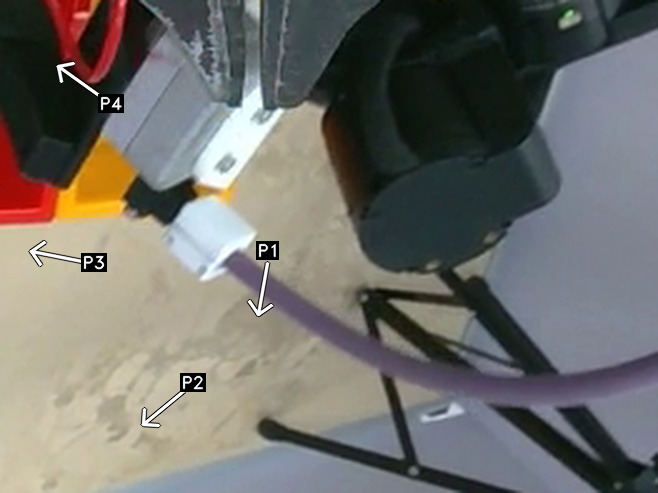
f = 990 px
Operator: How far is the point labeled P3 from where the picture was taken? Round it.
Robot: approx. 63cm
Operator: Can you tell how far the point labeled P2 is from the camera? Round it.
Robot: approx. 78cm
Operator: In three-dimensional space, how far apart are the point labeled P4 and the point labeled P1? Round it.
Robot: approx. 48cm
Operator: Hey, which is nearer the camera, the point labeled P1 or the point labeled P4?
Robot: the point labeled P4
